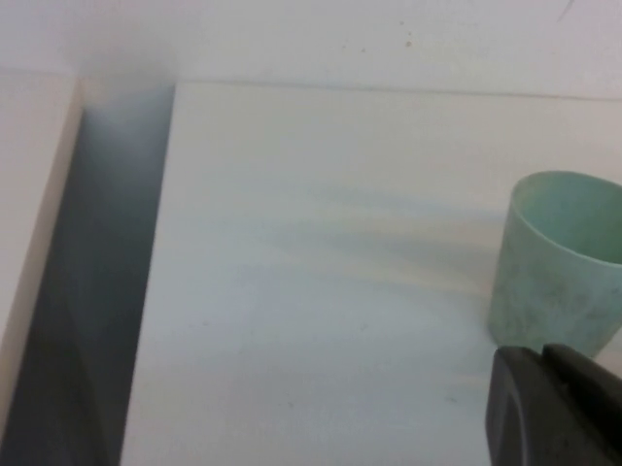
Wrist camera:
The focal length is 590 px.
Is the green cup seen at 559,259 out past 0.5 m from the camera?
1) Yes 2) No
2
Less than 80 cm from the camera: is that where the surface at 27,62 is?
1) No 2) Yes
2
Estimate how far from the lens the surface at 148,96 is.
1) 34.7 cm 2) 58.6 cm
2
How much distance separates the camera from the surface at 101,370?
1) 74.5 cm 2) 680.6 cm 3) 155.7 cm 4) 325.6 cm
1
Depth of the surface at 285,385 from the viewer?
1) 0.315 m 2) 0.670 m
1
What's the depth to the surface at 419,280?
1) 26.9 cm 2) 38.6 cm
2
